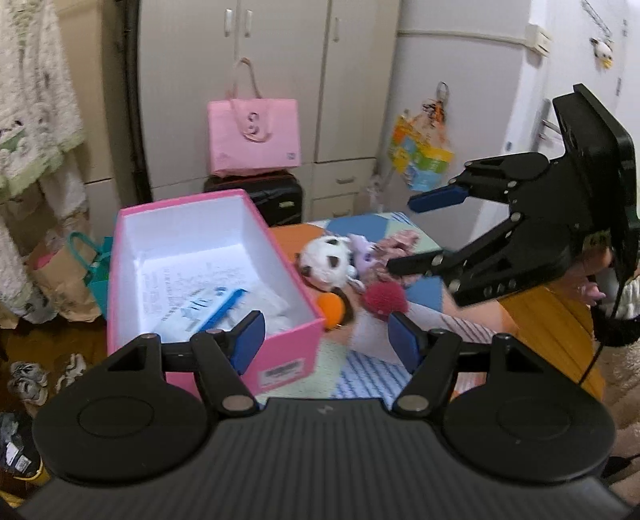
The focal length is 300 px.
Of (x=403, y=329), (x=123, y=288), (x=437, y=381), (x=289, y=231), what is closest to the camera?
(x=437, y=381)

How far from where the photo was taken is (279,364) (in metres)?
0.278

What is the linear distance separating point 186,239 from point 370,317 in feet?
1.038

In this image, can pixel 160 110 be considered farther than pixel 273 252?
Yes

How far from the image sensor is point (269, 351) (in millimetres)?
255

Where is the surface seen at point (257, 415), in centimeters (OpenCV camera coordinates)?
(-1.3, 3.4, 5.2)

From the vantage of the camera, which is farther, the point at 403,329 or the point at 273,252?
the point at 273,252

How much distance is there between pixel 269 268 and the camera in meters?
0.399

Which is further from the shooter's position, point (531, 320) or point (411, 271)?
point (531, 320)

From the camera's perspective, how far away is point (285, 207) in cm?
104.0

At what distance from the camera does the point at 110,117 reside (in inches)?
33.53

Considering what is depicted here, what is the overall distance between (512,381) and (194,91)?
43.03 inches

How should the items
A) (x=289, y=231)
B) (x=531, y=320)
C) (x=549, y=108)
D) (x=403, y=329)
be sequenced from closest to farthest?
1. (x=403, y=329)
2. (x=289, y=231)
3. (x=549, y=108)
4. (x=531, y=320)

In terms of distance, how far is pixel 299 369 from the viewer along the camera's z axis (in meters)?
0.304

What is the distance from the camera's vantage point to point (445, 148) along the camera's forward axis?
0.978 m

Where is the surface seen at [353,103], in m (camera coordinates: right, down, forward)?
(0.127, -0.617, 1.175)

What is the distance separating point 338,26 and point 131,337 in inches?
47.05

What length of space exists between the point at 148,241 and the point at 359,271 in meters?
0.345

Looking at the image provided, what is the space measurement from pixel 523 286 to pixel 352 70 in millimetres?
1207

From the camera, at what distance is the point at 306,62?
0.976 meters

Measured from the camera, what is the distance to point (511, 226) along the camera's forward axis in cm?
15.6

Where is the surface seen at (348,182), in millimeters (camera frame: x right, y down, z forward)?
(122, -314, 1427)

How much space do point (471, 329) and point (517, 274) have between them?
32.8 cm
